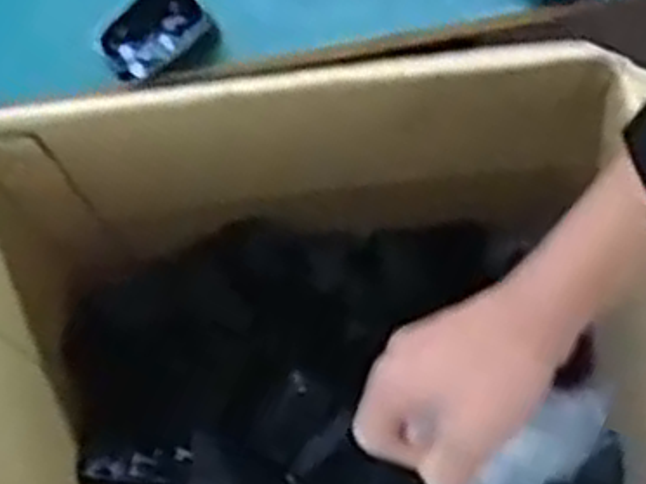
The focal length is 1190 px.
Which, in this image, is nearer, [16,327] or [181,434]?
[16,327]

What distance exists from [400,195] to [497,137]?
0.112 m

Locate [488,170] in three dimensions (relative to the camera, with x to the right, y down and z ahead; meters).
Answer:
(0.109, -0.046, 0.781)

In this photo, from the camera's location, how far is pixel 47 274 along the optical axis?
2.480 feet

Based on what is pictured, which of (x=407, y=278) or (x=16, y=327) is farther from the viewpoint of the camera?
(x=407, y=278)

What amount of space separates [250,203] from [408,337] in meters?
0.267

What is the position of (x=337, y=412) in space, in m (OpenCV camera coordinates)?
(0.011, 0.123, 0.856)

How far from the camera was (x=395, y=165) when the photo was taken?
2.523 feet

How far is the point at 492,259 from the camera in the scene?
0.891 m

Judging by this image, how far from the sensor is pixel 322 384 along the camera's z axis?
2.821 feet

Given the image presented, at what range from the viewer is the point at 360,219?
851 mm

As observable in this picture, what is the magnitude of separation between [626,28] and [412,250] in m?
0.235

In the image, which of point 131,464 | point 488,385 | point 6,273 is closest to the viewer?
point 488,385

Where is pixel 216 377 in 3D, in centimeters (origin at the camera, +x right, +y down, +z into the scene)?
(-7.6, 9.8, 85.9)

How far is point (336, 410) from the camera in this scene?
0.858m

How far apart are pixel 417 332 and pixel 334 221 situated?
0.290 metres

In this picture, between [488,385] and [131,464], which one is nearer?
[488,385]

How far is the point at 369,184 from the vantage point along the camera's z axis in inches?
31.45

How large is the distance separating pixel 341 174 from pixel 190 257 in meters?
0.149

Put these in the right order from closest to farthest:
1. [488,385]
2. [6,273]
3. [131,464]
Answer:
[488,385], [6,273], [131,464]

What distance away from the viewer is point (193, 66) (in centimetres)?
73.2

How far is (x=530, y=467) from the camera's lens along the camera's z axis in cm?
56.8

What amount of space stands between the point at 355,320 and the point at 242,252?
3.80 inches
